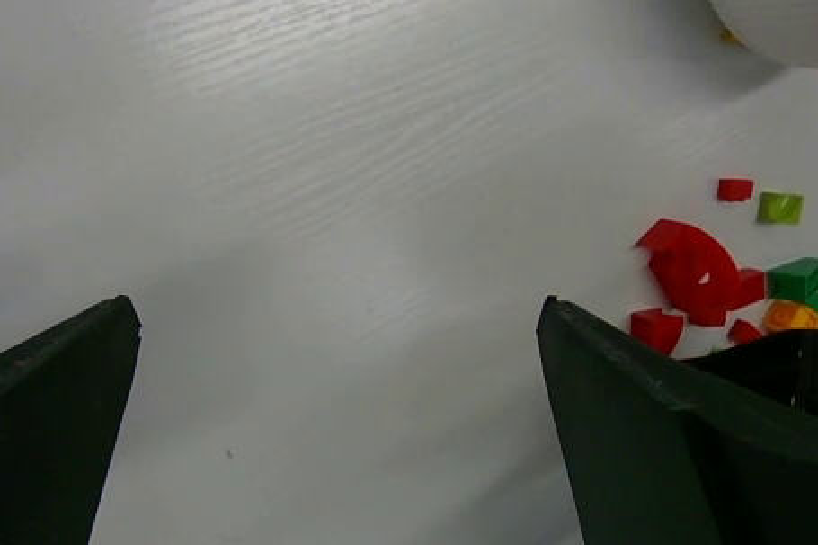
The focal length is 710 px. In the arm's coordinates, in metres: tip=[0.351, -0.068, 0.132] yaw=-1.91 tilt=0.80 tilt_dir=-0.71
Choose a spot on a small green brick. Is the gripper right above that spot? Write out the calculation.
Small green brick: pixel (781, 209)
Going straight down, the gripper lands at: (229, 235)
Gap right in the picture: about 0.289 m
Gap up in the picture: about -0.004 m
Picture right, in the arm's axes = (cos(yaw), sin(yaw)) = (cos(-1.91), sin(-1.91)) = (-0.333, -0.943)
Picture up, in the arm's axes = (-sin(yaw), cos(yaw)) = (0.943, -0.333)
Move = gap right * picture right + gap up * picture up = 0.289 * (-0.333, -0.943) + (-0.004) * (0.943, -0.333) = (-0.100, -0.271) m
Target = tip + move = (0.351, -0.068) + (-0.100, -0.271) = (0.251, -0.339) m
Distance to move = sqrt((-0.100)^2 + (-0.271)^2) = 0.289 m
Lined up (within 0.02 m)? 0.289 >= 0.02, so no
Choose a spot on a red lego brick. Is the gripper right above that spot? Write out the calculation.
Red lego brick: pixel (657, 328)
Going straight down, the gripper lands at: (229, 235)
Gap right in the picture: about 0.208 m
Gap up in the picture: about -0.059 m
Picture right, in the arm's axes = (cos(yaw), sin(yaw)) = (cos(-1.91), sin(-1.91)) = (-0.333, -0.943)
Picture up, in the arm's axes = (-sin(yaw), cos(yaw)) = (0.943, -0.333)
Move = gap right * picture right + gap up * picture up = 0.208 * (-0.333, -0.943) + (-0.059) * (0.943, -0.333) = (-0.125, -0.176) m
Target = tip + move = (0.351, -0.068) + (-0.125, -0.176) = (0.226, -0.244) m
Distance to move = sqrt((-0.125)^2 + (-0.176)^2) = 0.216 m
Lined up (within 0.02 m)? 0.216 >= 0.02, so no
